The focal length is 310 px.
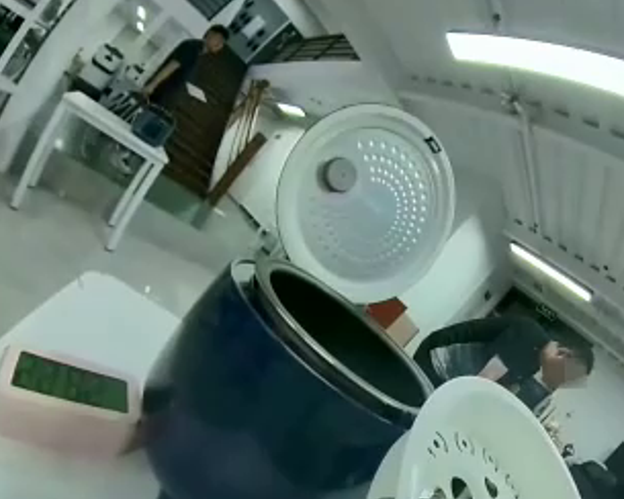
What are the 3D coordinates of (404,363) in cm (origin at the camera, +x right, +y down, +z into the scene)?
(10.9, 13.6, 34.5)

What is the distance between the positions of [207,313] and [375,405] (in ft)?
0.459

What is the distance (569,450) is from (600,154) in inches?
163.15

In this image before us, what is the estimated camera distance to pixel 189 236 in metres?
3.199

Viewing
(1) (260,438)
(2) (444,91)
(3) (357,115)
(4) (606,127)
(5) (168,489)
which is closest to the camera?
(1) (260,438)

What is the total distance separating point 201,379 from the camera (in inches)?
8.18

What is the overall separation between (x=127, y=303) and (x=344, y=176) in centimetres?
40.3

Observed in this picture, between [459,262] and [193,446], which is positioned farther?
[459,262]

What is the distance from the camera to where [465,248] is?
3500mm

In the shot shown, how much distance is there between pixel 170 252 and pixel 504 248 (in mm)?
4041

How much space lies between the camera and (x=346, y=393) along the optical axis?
0.181 meters

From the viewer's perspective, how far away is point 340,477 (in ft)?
0.568

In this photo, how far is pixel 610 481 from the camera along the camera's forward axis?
1147 millimetres

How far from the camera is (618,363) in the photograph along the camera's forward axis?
286.8cm

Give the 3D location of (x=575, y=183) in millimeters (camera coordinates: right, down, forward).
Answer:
(2233, -768, 2190)

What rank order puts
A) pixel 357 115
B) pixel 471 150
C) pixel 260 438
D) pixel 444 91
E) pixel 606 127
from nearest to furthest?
pixel 260 438 < pixel 357 115 < pixel 606 127 < pixel 444 91 < pixel 471 150

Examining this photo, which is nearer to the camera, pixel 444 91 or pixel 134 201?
pixel 134 201

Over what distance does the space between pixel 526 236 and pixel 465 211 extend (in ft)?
3.123

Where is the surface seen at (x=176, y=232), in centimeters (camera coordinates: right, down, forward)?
(-129.0, -20.3, 310.6)

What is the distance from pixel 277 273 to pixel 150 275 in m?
2.344

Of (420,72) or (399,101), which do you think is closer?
(420,72)

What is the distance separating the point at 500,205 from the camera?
3424 millimetres

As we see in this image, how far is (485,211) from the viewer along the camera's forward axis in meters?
3.381
